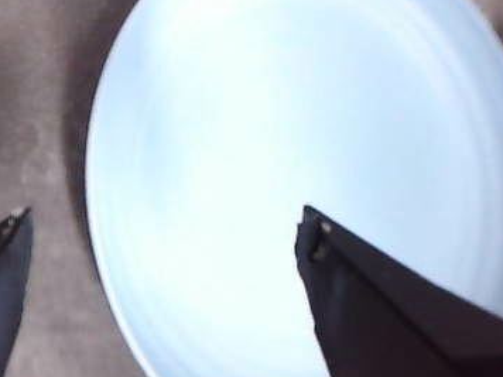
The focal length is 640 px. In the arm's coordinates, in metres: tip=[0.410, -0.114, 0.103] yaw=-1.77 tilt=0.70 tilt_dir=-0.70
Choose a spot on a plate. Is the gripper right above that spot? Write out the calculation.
Plate: pixel (301, 64)
Going straight down, the gripper lands at: (61, 241)
Gap right in the picture ≈ 0.096 m
Gap up in the picture ≈ 0.071 m
Picture right, in the arm's axes = (cos(yaw), sin(yaw)) = (cos(-1.77), sin(-1.77)) = (-0.198, -0.980)
Picture up, in the arm's axes = (-sin(yaw), cos(yaw)) = (0.980, -0.198)
Move = gap right * picture right + gap up * picture up = 0.096 * (-0.198, -0.980) + 0.071 * (0.980, -0.198) = (0.051, -0.108) m
New position = tip + move = (0.410, -0.114) + (0.051, -0.108) = (0.461, -0.222) m
Length of the move = sqrt(0.051^2 + (-0.108)^2) = 0.119 m
Lined up (within 0.02 m)? 0.119 >= 0.02, so no
